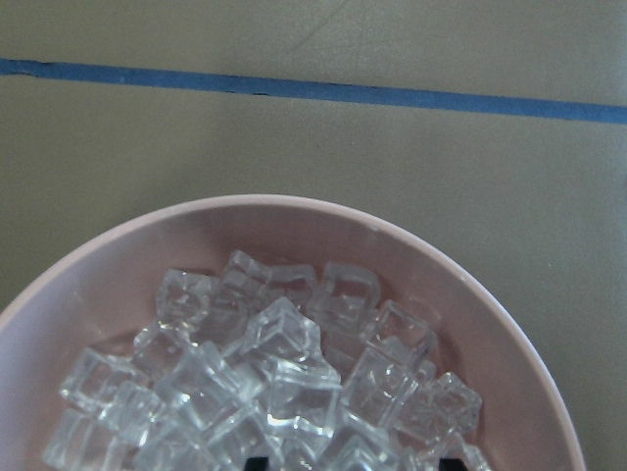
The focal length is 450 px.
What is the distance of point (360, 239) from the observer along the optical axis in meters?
0.158

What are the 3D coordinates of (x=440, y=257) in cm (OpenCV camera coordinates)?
(4.0, 0.7, 14.3)

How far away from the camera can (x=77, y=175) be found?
24.6 cm

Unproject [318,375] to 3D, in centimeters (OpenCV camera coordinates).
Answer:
(0.2, 5.5, 17.6)

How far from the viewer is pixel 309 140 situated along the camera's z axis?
0.248 metres

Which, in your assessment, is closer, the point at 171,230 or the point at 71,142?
the point at 171,230

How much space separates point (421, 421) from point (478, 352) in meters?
0.039

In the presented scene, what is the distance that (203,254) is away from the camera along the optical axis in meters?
0.182

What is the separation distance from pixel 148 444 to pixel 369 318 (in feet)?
0.325

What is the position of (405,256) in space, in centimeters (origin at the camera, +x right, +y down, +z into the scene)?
(3.1, 0.8, 15.5)

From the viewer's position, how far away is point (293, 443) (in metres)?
0.171

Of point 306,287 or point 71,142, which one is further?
point 71,142

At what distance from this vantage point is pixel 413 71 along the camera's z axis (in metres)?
0.254

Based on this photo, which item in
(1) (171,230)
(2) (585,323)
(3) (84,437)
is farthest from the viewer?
(2) (585,323)

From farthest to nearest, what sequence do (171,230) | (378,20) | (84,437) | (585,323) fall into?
(378,20)
(585,323)
(84,437)
(171,230)

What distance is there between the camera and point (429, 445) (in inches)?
7.04

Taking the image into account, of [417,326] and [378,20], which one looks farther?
[378,20]

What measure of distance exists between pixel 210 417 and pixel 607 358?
0.201 metres

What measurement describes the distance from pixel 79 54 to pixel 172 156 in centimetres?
8.1

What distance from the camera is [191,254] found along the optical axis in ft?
0.586

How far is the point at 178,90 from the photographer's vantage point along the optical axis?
252 millimetres

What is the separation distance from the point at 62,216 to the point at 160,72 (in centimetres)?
9.5

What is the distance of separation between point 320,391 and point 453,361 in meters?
0.055
